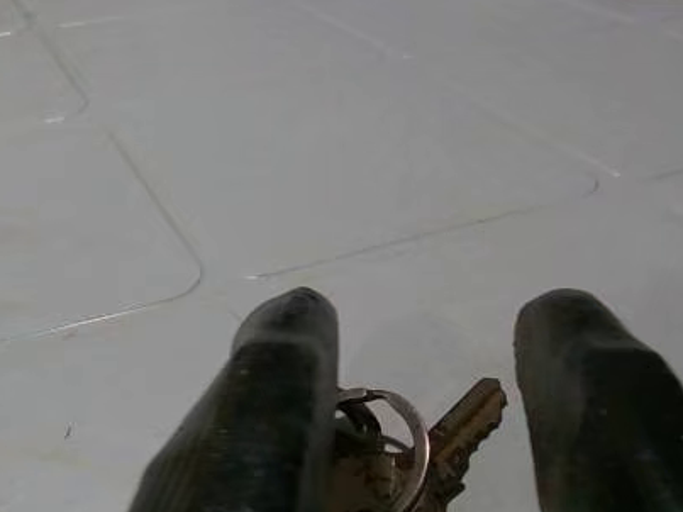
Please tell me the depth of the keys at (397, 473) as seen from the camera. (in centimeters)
10.5 centimeters or so.

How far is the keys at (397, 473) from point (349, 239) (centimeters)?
About 7.1 centimeters apart.

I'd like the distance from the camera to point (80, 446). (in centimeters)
11.7 centimeters from the camera.

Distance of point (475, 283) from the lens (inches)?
Its depth is about 5.9 inches.

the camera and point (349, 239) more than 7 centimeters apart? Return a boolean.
true

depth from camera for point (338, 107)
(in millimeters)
230 millimeters.

